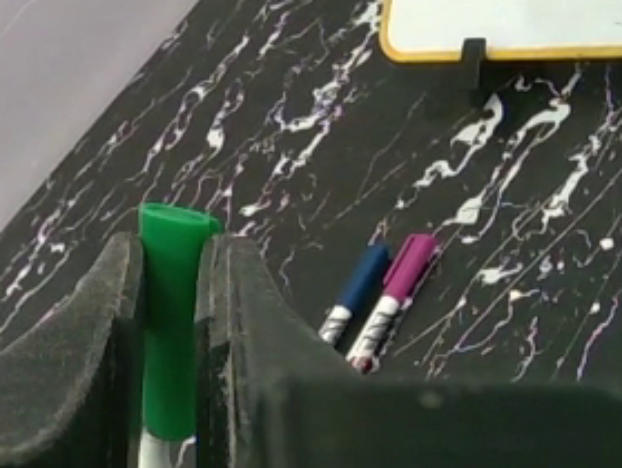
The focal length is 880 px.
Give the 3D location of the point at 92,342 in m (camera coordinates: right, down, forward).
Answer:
(-0.023, 0.011, 0.093)

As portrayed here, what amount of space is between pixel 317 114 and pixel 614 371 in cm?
29.4

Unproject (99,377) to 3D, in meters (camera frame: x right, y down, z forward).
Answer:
(-0.020, 0.014, 0.083)

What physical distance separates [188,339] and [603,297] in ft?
0.999

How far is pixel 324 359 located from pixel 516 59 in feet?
1.447

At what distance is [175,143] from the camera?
687 millimetres

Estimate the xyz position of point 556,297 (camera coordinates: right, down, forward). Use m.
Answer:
(0.113, 0.029, 0.424)

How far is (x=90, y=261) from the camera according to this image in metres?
0.639

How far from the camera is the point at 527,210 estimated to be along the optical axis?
1.529 ft

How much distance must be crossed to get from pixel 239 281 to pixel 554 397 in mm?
82

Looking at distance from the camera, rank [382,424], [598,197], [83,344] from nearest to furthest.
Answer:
1. [382,424]
2. [83,344]
3. [598,197]

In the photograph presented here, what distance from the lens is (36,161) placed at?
0.775m

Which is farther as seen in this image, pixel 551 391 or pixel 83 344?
pixel 83 344

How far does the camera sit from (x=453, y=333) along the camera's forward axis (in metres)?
0.440

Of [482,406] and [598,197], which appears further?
[598,197]

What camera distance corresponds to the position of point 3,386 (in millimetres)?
80

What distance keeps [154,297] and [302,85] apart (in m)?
0.520

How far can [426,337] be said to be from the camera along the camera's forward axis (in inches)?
17.57

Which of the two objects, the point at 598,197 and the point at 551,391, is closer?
the point at 551,391

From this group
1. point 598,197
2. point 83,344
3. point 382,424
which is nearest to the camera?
point 382,424

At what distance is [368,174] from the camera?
0.546m

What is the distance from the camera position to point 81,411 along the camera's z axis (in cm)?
7.3

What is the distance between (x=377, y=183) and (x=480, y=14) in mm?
117
